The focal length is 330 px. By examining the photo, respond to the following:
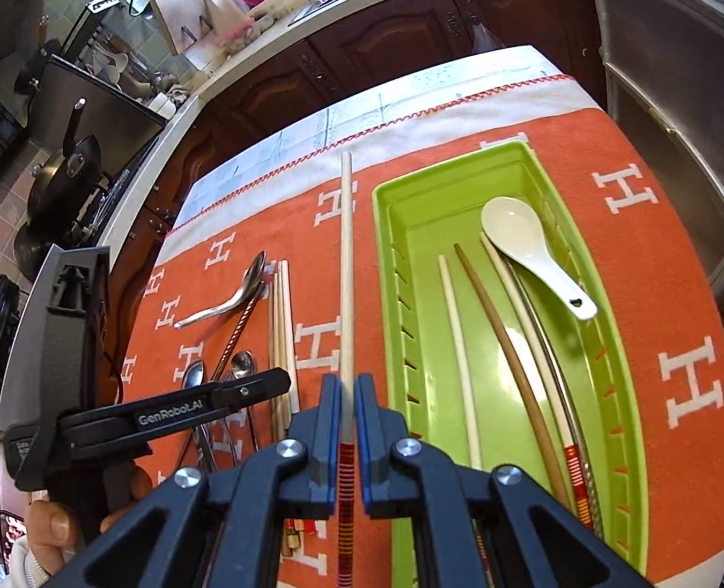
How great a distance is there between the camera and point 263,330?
0.286 m

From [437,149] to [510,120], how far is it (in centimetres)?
8.4

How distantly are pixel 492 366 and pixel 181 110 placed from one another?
3.198 feet

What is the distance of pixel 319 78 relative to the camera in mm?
709

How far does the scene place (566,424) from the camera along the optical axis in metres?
0.141

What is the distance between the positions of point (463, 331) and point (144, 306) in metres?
0.478

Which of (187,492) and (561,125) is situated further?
(561,125)

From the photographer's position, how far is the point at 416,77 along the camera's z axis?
1.274ft

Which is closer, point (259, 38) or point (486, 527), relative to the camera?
point (486, 527)

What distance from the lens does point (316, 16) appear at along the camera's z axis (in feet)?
1.825

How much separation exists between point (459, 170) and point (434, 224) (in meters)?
0.048

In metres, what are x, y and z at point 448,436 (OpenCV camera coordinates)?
(0.051, 0.081, 0.172)

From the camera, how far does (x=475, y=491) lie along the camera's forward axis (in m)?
0.067

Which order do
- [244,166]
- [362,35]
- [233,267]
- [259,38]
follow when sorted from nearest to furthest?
[233,267] → [244,166] → [362,35] → [259,38]

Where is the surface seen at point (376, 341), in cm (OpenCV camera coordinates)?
(1.0, 3.3, 22.9)

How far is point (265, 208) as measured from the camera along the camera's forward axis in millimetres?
383

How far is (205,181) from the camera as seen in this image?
1.854 feet

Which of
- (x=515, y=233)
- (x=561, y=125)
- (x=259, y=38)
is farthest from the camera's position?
(x=259, y=38)

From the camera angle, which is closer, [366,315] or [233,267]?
[366,315]

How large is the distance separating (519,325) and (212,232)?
40.8 centimetres

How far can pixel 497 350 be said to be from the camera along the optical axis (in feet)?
0.600

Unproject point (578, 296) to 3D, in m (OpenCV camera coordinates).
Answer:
(0.110, 0.001, 0.141)

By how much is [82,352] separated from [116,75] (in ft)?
3.768
